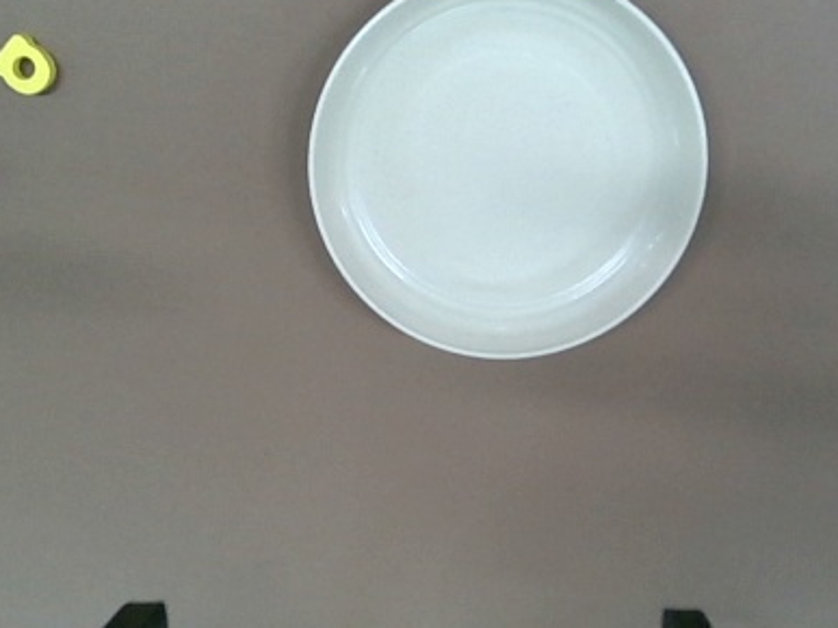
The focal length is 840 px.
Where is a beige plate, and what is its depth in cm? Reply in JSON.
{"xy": [509, 159], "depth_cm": 43.4}
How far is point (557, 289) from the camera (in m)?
0.460
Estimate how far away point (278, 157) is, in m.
0.437
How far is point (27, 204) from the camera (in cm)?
44.6
